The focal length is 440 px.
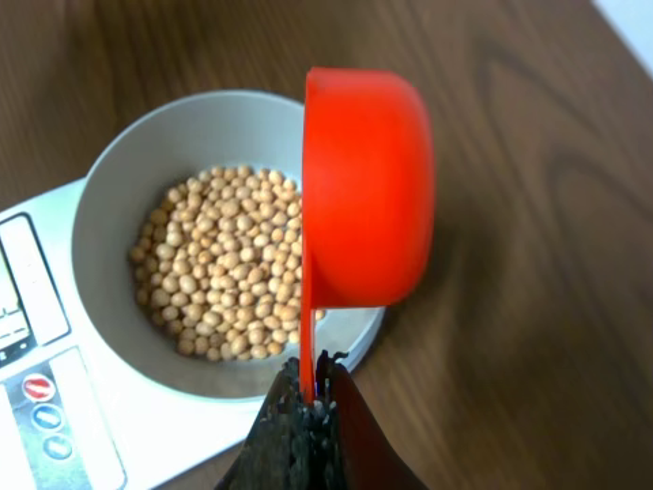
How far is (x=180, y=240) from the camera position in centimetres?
19.2

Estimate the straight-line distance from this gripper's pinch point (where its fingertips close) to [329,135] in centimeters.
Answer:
5.9

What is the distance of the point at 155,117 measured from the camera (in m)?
0.168

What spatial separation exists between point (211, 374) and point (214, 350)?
1.5cm

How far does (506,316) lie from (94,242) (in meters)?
0.219

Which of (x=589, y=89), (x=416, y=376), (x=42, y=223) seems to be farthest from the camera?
(x=589, y=89)

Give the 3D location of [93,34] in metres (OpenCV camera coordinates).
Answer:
(-0.147, -0.133, 0.267)

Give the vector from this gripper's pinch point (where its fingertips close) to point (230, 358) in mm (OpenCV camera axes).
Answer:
(-34, 13, 88)

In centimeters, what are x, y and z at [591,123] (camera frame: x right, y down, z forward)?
(17.8, -8.2, 30.7)

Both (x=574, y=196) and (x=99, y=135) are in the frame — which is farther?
(x=574, y=196)

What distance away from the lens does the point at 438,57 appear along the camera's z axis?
302mm

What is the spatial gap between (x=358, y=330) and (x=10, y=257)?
17.3cm

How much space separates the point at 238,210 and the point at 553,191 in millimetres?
204

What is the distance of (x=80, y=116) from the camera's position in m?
0.252

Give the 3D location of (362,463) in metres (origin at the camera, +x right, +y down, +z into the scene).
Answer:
(0.005, 0.029, 0.060)

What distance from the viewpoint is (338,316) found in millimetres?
200

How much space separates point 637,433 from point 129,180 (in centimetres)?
29.5

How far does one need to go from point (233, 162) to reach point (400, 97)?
0.117 meters

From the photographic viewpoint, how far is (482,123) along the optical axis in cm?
29.3

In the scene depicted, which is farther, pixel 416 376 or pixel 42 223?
pixel 416 376

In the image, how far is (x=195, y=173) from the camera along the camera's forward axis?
20.1cm

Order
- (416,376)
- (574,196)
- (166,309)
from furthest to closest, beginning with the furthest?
1. (574,196)
2. (416,376)
3. (166,309)

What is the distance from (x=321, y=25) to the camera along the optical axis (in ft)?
0.967

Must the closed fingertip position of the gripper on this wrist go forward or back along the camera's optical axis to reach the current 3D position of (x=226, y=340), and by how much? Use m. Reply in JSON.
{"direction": "forward", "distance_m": 0.091}

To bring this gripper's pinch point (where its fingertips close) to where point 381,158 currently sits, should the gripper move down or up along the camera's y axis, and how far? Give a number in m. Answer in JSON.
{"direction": "up", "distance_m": 0.053}

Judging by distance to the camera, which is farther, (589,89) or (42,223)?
(589,89)

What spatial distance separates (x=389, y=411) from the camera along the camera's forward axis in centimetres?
23.6
